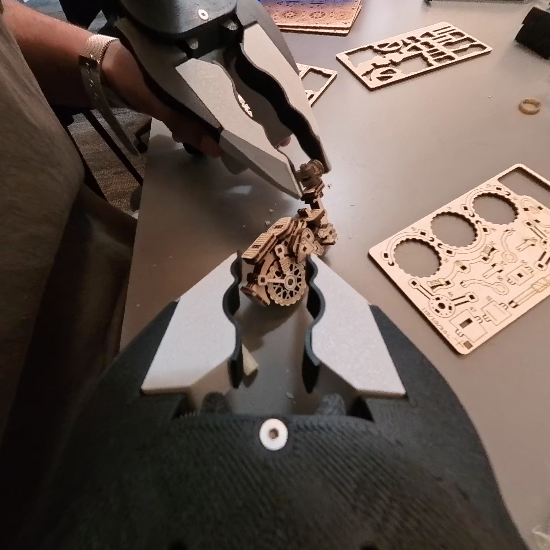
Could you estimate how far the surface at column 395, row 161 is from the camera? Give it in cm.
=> 22.1 centimeters
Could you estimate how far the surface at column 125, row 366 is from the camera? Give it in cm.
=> 6.8 centimeters
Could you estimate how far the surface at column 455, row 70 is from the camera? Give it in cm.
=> 27.4 centimeters
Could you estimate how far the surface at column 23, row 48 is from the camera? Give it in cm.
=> 20.2 centimeters
